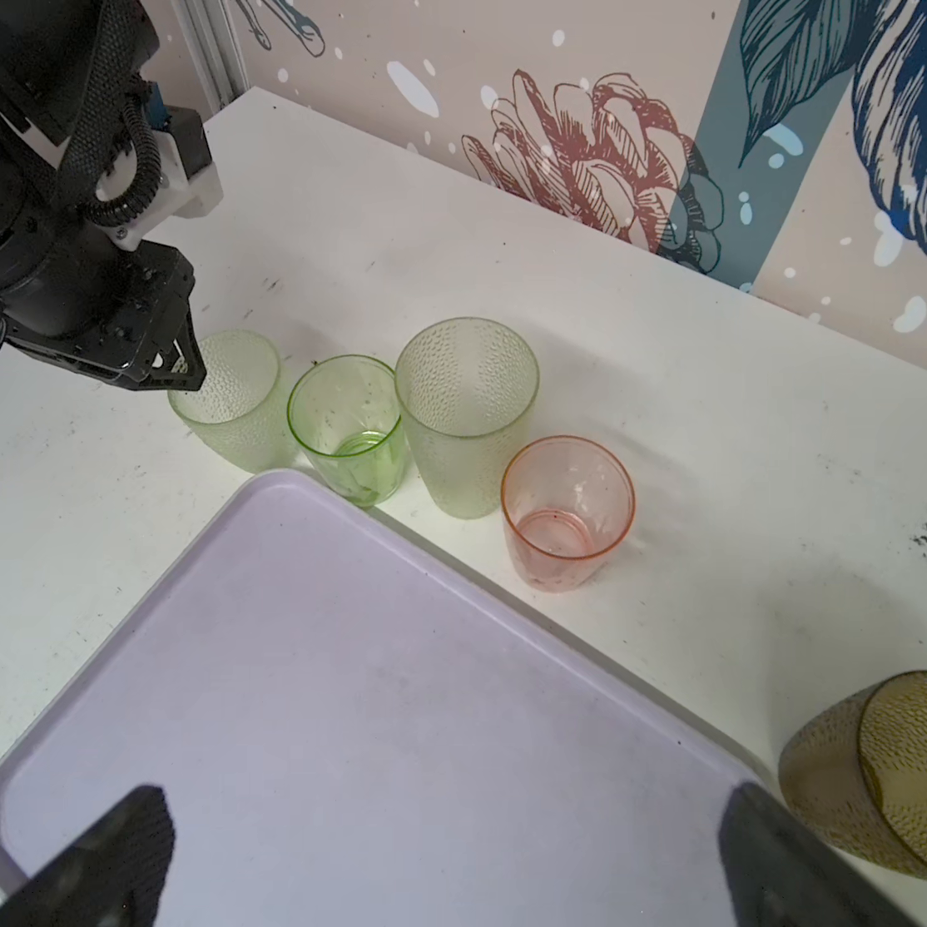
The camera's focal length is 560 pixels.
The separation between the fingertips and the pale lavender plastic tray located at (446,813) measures 245mm.
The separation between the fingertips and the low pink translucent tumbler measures 297mm.
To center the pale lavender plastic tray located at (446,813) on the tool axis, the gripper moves 2mm to the right and 201mm down.
